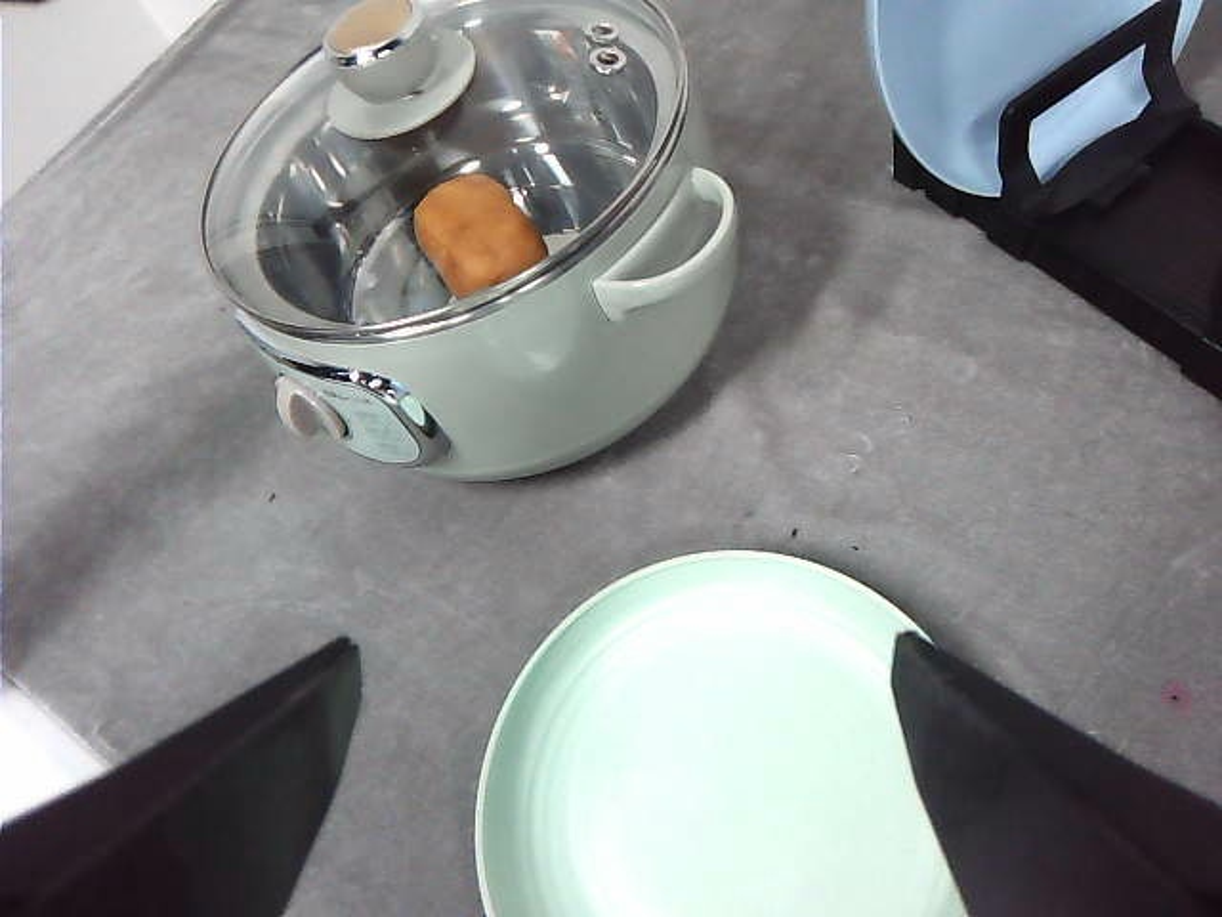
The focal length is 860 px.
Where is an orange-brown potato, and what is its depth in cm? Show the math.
Location: (480, 234)
Edge pixels: (429, 263), (517, 204)
Apparent size = √((517 - 429)² + (263 - 204)²) = 106 px
True size ≈ 5.4 cm
Depth = focal length · true size / apparent size = 860 · 5.4 / 106 = 43.8 cm
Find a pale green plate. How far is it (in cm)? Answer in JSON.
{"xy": [716, 747], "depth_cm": 35.3}
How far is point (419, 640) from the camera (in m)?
0.425
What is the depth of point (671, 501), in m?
0.427
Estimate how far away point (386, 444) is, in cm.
40.2
